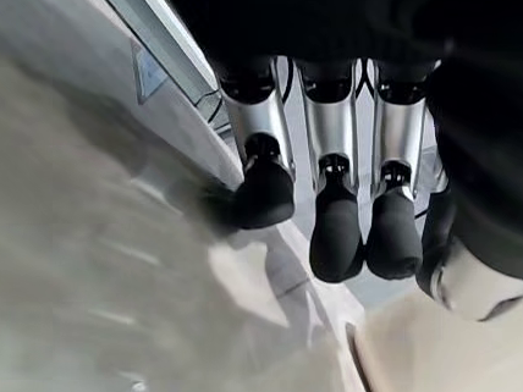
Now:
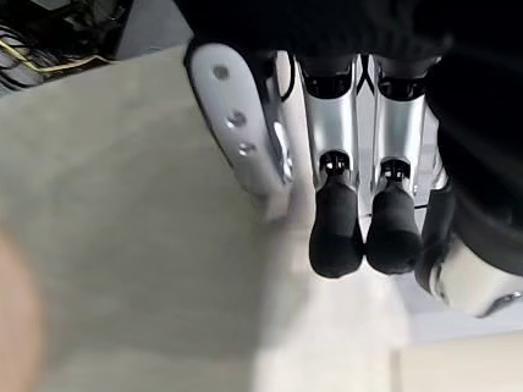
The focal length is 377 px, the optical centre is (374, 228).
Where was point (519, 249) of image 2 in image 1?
on the gripper
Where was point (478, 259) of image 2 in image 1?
on the gripper
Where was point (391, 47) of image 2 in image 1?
on the gripper
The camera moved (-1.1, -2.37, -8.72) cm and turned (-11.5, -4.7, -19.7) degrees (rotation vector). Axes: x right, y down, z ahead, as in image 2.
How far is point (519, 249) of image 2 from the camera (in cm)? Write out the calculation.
Match in image 1: it moves with the camera, so can't triangulate
Depth ≈ 8.0 cm
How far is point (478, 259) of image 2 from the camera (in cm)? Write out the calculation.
Match in image 1: it moves with the camera, so can't triangulate
Depth ≈ 9.3 cm
